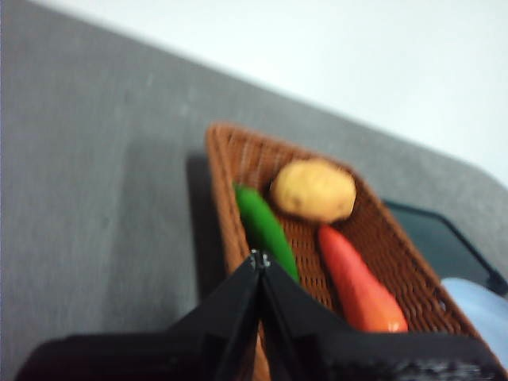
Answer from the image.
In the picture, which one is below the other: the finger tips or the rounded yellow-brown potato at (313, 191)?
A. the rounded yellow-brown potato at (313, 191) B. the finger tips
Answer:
B. the finger tips
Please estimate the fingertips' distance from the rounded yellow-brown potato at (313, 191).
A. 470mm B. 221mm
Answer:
B. 221mm
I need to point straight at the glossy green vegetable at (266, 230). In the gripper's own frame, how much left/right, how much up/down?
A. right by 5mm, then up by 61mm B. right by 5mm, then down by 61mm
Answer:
B. right by 5mm, then down by 61mm
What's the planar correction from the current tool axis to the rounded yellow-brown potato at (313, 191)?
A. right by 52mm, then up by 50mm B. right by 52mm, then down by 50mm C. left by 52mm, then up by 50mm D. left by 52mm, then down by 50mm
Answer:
B. right by 52mm, then down by 50mm
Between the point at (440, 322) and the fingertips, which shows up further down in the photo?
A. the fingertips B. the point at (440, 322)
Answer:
B. the point at (440, 322)
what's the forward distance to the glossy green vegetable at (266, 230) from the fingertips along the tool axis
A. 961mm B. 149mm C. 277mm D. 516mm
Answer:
B. 149mm
